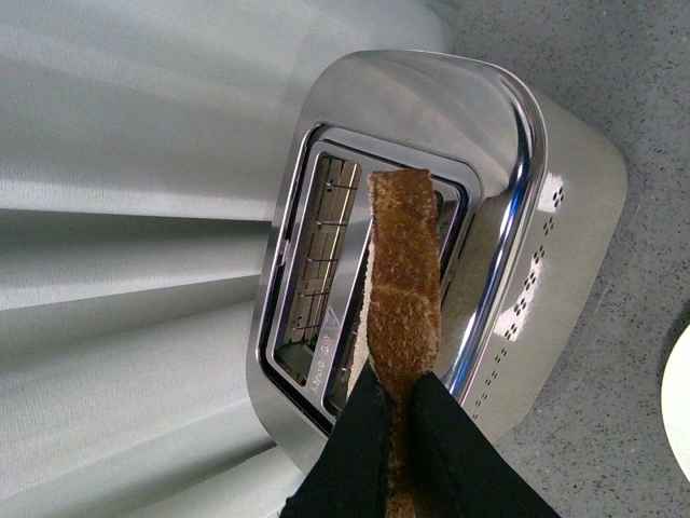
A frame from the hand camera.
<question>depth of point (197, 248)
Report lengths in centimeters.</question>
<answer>Point (197, 248) appears at a camera distance of 32.6 cm.</answer>
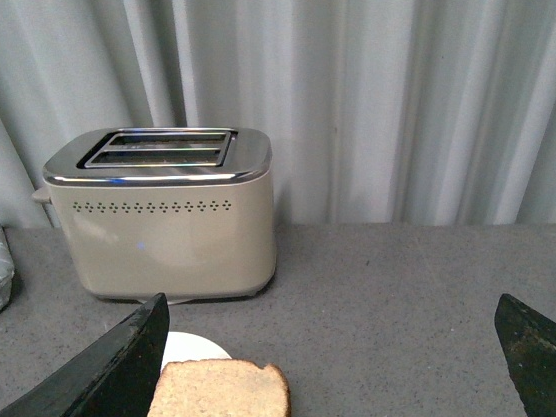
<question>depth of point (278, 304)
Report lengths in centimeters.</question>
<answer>Point (278, 304) appears at a camera distance of 50.6 cm.</answer>
